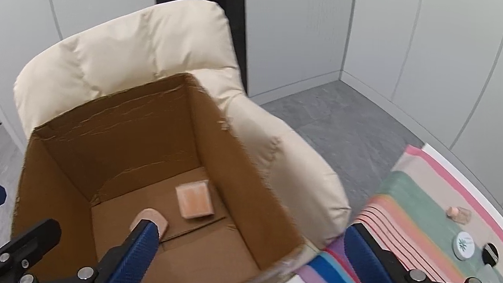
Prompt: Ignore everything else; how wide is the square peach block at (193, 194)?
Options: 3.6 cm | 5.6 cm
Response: 5.6 cm

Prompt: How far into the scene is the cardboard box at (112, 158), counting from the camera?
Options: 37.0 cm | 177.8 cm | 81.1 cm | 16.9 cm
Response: 37.0 cm

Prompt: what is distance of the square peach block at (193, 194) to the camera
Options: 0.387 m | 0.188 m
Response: 0.387 m

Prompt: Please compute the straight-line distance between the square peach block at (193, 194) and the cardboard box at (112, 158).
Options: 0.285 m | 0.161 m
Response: 0.161 m

